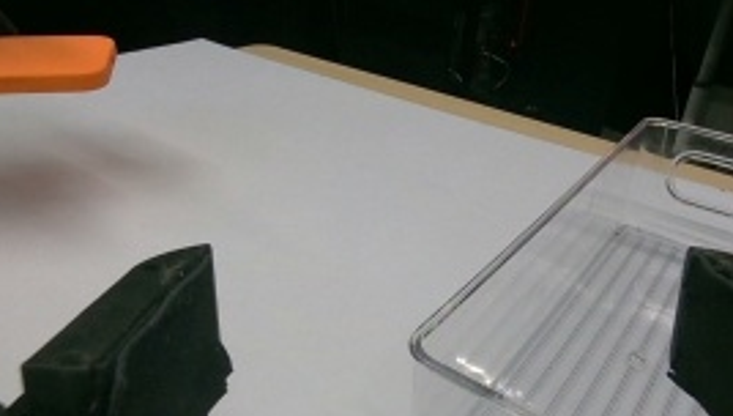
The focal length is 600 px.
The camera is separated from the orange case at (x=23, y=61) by 14 inches.
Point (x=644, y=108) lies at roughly 71 inches from the camera.
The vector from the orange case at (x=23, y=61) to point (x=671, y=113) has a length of 71 inches.
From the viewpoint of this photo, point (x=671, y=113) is 69 inches away.
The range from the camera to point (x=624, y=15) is 65 inches.
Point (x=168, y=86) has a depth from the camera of 23 inches.
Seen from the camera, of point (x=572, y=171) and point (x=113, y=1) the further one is point (x=113, y=1).
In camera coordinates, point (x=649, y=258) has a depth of 14 inches.
